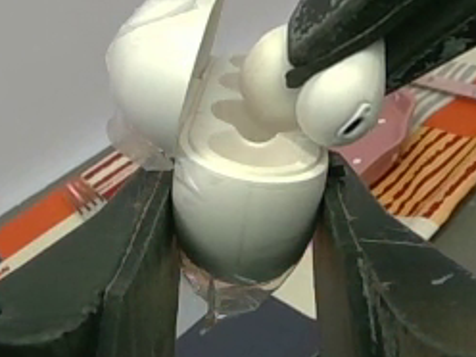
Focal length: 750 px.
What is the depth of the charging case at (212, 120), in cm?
11.7
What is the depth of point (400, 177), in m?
0.523
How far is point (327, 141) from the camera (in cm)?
11.6
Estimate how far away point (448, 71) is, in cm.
63.0
